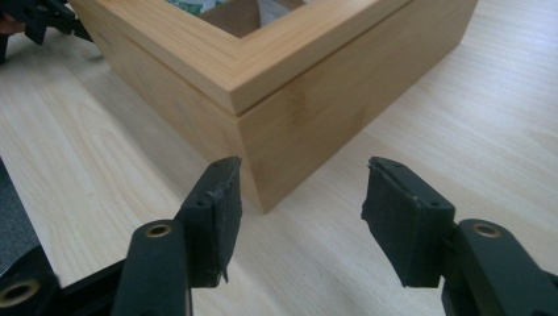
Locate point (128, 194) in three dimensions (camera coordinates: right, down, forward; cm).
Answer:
(-9.6, 2.3, 18.2)

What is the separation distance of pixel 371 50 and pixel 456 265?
11.3cm

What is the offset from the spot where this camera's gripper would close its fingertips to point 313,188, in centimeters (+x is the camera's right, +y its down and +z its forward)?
(1.2, 1.2, 5.9)

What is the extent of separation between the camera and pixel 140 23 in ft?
0.44

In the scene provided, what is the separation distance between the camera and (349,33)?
0.12m

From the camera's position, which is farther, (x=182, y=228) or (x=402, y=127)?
(x=402, y=127)

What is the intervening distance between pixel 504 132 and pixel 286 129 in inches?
5.99

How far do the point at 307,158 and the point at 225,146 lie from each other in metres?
0.05

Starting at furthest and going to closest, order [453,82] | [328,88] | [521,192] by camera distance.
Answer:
[453,82] → [521,192] → [328,88]

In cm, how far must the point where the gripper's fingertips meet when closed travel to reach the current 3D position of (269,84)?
3.6

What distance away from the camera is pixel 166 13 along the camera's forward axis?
13.7cm

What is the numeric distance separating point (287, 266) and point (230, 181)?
0.259 feet

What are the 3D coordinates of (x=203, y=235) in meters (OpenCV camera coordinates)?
(-0.019, 0.019, 0.071)

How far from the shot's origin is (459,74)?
0.730 feet

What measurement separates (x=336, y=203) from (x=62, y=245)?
0.16m

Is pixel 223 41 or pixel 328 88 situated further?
pixel 328 88

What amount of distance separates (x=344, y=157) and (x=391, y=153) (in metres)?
0.03

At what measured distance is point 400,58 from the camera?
6.92 inches

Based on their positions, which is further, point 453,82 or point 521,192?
point 453,82

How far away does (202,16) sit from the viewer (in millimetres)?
158

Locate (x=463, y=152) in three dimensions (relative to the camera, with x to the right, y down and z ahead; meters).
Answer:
(0.115, -0.004, 0.177)

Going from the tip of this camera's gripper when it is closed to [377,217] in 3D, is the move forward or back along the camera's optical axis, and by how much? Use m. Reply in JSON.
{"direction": "back", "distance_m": 0.021}

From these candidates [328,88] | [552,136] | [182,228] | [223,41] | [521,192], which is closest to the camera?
[182,228]

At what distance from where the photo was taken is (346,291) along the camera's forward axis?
0.443 feet

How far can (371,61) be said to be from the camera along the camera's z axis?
0.499ft

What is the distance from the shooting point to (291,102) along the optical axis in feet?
0.40

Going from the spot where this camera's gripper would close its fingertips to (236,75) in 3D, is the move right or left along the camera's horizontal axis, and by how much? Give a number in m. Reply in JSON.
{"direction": "left", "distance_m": 0.024}
